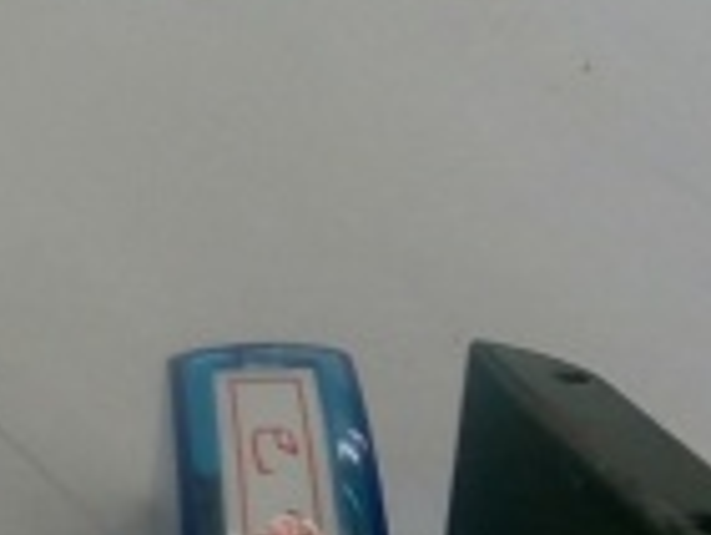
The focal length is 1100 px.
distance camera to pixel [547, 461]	8.9 cm
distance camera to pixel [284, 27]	20.6 cm
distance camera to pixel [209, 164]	18.9 cm
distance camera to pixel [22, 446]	15.8 cm
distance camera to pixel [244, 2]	20.8 cm
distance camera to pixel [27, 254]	17.4 cm
